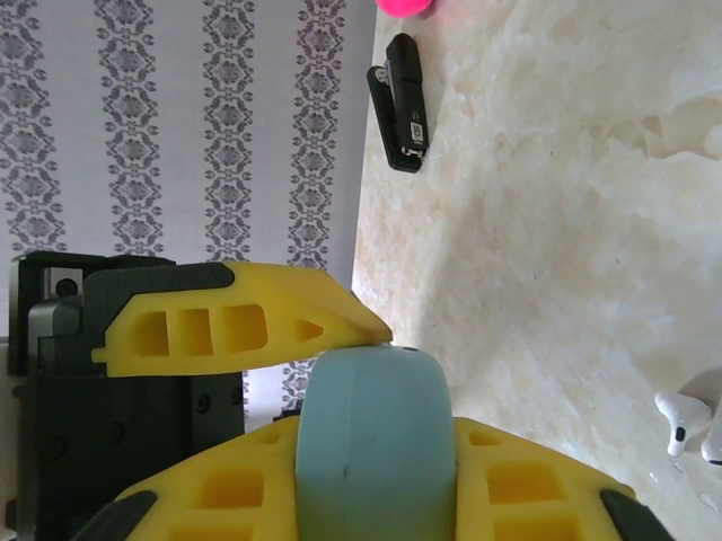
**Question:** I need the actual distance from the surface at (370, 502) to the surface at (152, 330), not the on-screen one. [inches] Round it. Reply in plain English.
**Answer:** The surface at (370, 502) and the surface at (152, 330) sit about 3in from each other.

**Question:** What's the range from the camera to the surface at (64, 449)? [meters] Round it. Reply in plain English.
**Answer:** Measured from the camera, the surface at (64, 449) is 0.11m away.

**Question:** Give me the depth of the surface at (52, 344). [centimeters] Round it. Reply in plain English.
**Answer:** From the lens, the surface at (52, 344) is about 11cm away.

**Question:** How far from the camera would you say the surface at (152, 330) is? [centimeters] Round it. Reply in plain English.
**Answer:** Measured from the camera, the surface at (152, 330) is 11cm away.

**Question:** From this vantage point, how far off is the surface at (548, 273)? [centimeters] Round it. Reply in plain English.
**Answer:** The estimated depth of the surface at (548, 273) from the camera is 29cm.

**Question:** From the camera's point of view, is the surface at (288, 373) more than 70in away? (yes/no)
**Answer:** No

